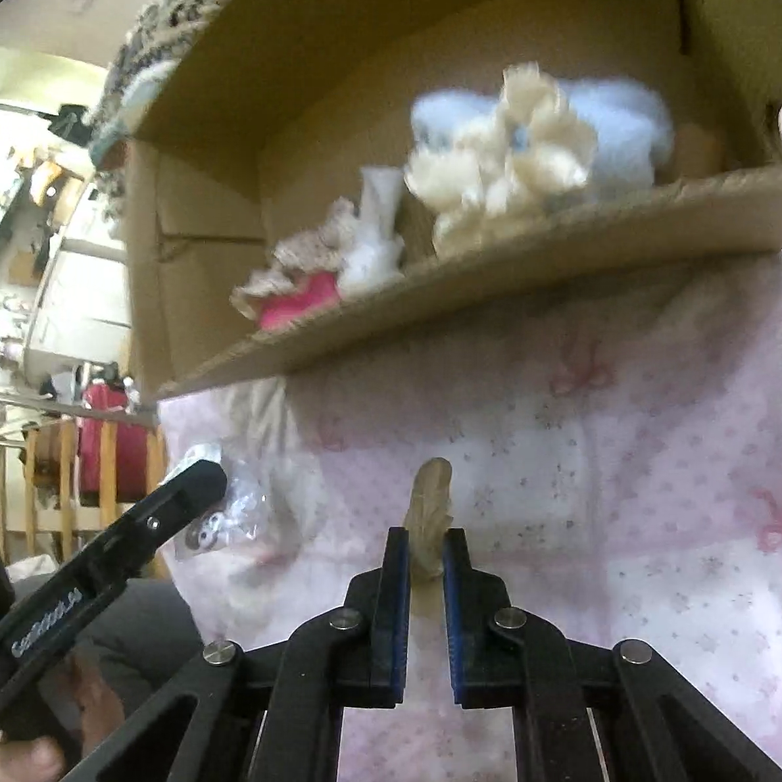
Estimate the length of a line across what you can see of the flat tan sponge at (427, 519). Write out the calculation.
True size ≈ 3.9 cm
Edge pixels: (417, 578), (438, 457)
Size in the image = √((438 − 417)² + (578 − 457)²) = 123 px
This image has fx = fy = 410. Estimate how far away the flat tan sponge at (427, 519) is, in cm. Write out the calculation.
Distance from the camera = focal length × true size / size in the image = 410 × 3.9 / 123 = 13.0 cm
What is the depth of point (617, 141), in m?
0.074
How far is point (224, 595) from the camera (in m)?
0.250
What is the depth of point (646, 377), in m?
0.119
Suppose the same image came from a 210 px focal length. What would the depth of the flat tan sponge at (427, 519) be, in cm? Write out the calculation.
Distance from the camera = focal length × true size / size in the image = 210 × 3.9 / 123 = 6.7 cm
